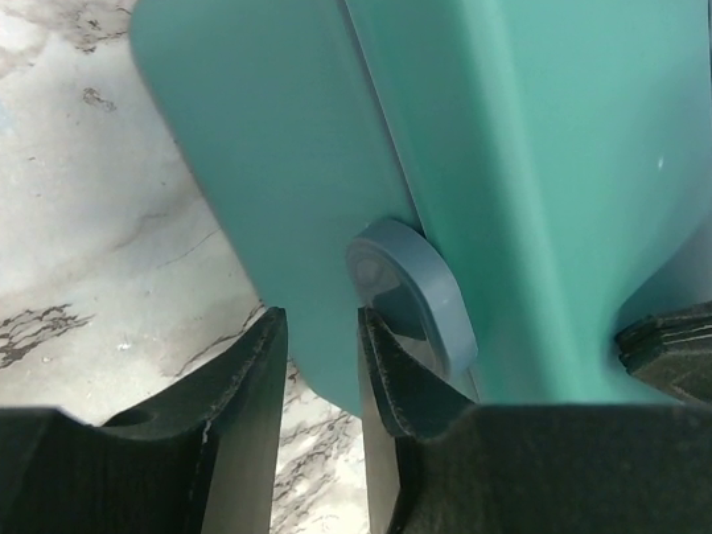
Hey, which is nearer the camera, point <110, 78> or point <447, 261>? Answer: point <447, 261>
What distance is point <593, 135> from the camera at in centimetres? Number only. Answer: 12.4
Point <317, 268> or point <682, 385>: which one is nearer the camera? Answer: point <682, 385>
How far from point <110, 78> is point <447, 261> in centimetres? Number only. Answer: 15.0
